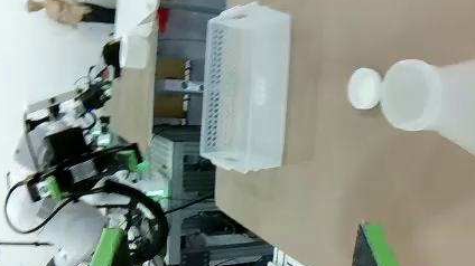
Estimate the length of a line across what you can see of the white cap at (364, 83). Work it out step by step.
True span ≈ 5.3 cm
Endpoints: (364, 68), (364, 108)
Span in the image = 108 - 68 = 40 px
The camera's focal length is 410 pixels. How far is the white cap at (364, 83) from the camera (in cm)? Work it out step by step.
Depth = focal length × true span / span in the image = 410 × 5.3 / 40 = 54.3 cm
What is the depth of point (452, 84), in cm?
23.9
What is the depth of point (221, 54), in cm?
83.9
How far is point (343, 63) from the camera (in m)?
0.56
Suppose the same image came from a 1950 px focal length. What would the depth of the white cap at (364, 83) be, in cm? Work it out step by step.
Depth = focal length × true span / span in the image = 1950 × 5.3 / 40 = 258.4 cm
